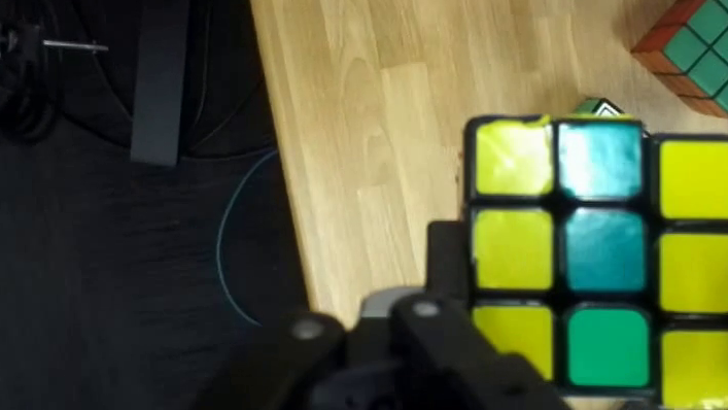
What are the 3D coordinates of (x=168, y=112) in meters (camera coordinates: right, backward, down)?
(-0.266, -1.080, -0.128)

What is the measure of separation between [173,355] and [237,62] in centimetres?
50.2

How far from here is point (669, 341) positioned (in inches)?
5.71

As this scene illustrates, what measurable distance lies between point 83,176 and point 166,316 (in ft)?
0.856

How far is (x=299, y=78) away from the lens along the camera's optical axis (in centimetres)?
44.4

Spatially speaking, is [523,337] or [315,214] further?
[315,214]

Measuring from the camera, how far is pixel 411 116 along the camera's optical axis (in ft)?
1.451

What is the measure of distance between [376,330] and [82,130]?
3.909 ft

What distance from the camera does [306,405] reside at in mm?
106

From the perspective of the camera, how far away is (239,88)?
3.952ft

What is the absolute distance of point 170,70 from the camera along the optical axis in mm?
1068

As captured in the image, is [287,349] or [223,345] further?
[223,345]

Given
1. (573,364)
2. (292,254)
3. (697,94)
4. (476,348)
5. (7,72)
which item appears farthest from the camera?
(292,254)

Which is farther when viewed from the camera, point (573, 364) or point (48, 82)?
point (48, 82)

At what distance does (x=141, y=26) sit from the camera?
3.485ft

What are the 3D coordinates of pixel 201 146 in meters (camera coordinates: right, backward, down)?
(-0.253, -1.230, -0.093)

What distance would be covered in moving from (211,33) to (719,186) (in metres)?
1.101

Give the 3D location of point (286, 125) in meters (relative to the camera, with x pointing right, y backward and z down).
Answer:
(-0.044, -0.451, -0.047)

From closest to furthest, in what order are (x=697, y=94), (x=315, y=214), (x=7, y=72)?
(x=697, y=94)
(x=315, y=214)
(x=7, y=72)

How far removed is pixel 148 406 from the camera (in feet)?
4.415

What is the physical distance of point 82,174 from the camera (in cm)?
125.1

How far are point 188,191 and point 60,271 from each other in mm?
249

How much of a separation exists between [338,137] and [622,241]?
0.312m
